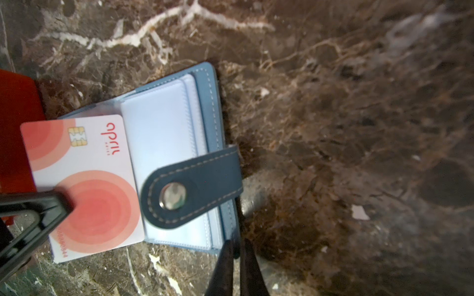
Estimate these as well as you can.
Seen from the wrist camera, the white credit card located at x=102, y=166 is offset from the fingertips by 88 mm left.
